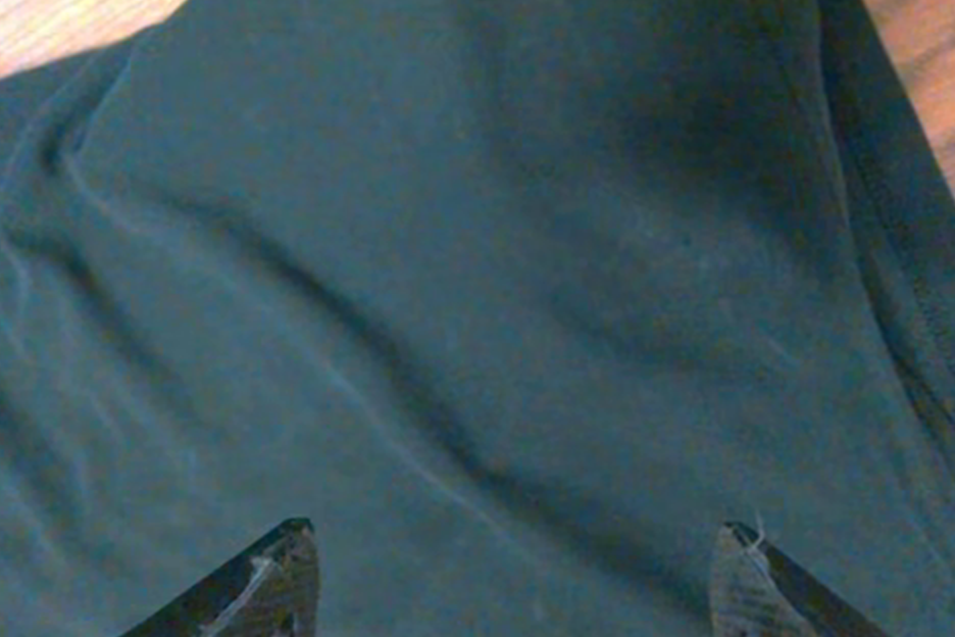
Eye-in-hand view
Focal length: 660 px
From fingertips to the cloth at <456, 260>, what's the distance? Measure in centimetres.
15.3
